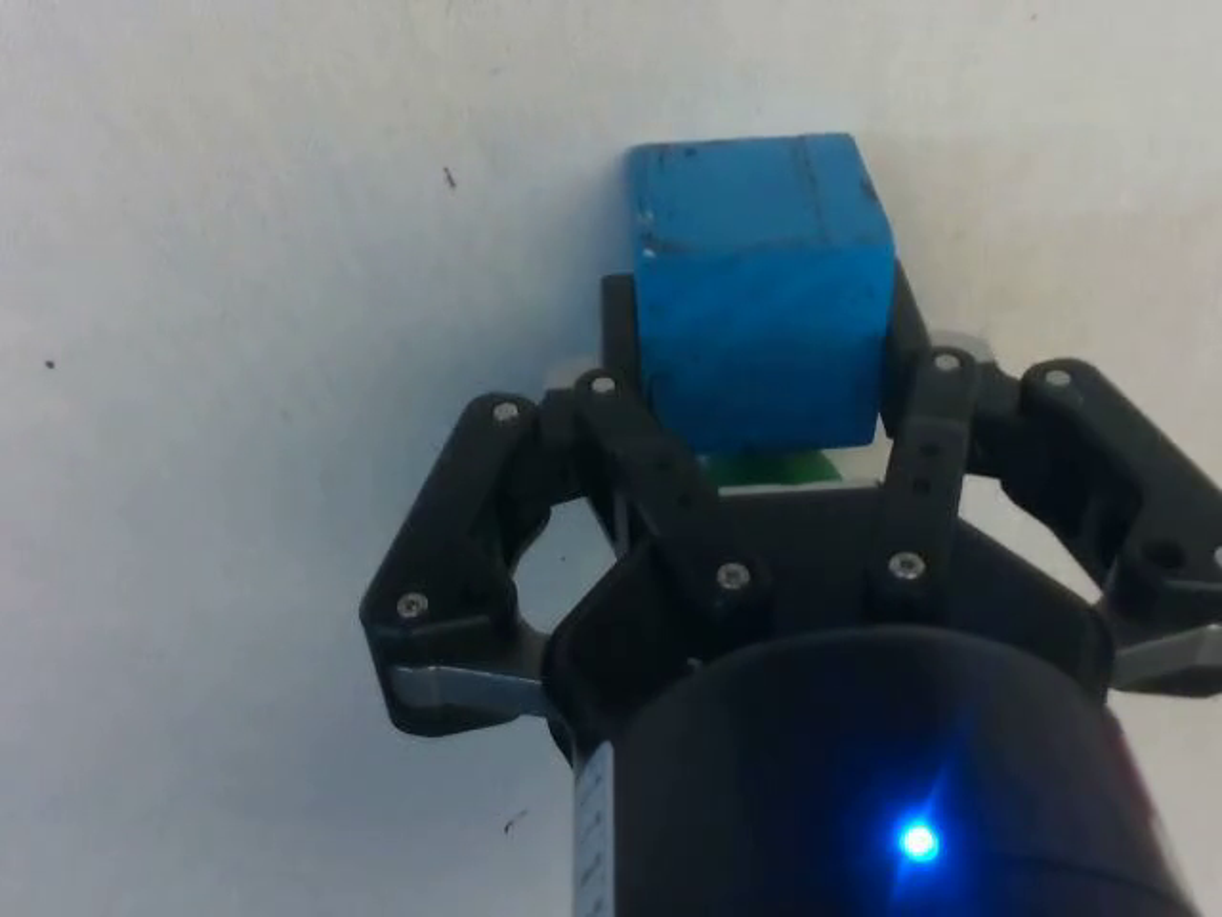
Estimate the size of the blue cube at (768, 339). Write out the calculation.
Real size ≈ 6.6 cm
Endpoints: (757, 140), (775, 449)
Apparent size = √((775 − 757)² + (449 − 140)²) = 310 px
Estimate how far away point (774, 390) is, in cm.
23.3
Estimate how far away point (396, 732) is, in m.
0.384
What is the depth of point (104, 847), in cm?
42.1
